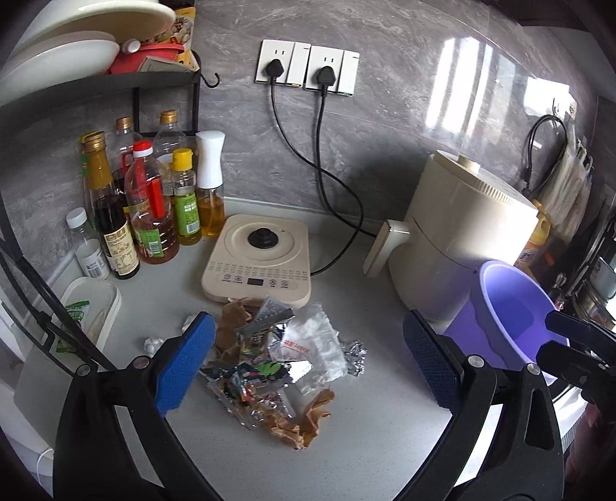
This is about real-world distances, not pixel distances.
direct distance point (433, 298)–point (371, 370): 149mm.
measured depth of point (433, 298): 331mm.
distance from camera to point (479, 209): 242mm.
